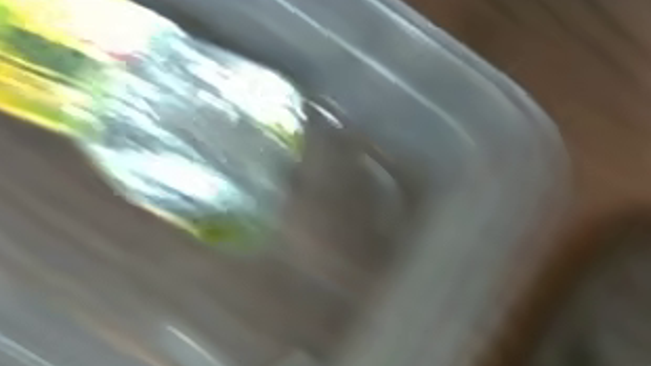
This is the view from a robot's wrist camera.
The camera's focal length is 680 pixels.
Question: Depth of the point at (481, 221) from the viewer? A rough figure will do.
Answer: roughly 27 centimetres

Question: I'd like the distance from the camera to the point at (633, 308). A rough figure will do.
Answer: roughly 27 centimetres

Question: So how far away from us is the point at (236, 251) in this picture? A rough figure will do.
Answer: roughly 26 centimetres

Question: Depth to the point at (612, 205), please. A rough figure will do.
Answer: roughly 28 centimetres

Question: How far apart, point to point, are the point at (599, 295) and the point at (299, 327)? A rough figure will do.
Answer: roughly 12 centimetres

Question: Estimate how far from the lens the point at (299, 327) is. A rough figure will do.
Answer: roughly 26 centimetres

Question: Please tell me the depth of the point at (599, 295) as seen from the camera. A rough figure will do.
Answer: roughly 27 centimetres

